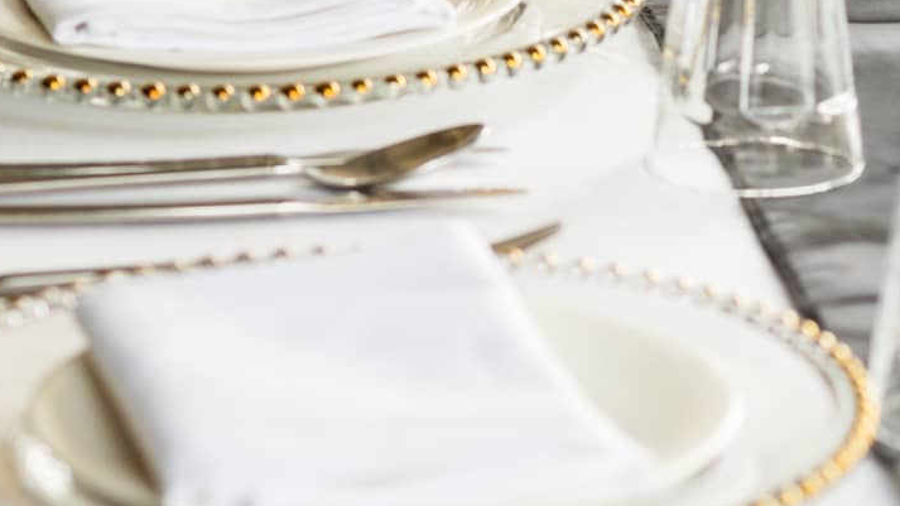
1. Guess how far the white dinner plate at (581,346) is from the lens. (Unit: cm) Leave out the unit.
143
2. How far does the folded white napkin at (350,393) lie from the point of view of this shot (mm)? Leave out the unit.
1359
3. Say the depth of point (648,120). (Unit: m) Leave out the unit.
1.70
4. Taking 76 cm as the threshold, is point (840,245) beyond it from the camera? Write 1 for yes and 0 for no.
1
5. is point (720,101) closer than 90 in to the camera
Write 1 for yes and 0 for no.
1
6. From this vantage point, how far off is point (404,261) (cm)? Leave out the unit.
144
